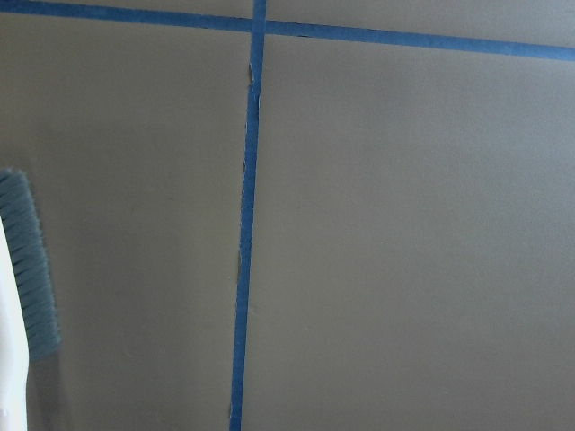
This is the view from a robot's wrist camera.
### What's the camera's distance to the point at 178,180 (metres)?
Roughly 0.334 meters from the viewpoint.

### Camera distance of the point at 502,197 (metres)?
About 0.351 meters from the camera.

### What depth does the camera see the point at 499,127 at (metres)?
Around 0.343 meters.

